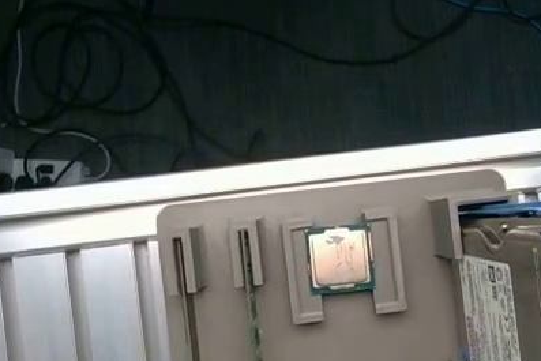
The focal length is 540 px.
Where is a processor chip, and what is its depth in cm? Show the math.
Position in the image: (339, 251)
Edges: (337, 226), (343, 292)
Size in the image = sqrt((343 - 337)**2 + (292 - 226)**2) = 66 px
Actual size ~ 3.8 cm
Distance from the camera = focal length * actual size / size in the image = 540 * 3.8 / 66 = 31.1 cm
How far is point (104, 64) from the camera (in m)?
1.129
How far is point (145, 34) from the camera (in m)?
1.133
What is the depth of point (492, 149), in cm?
33.1
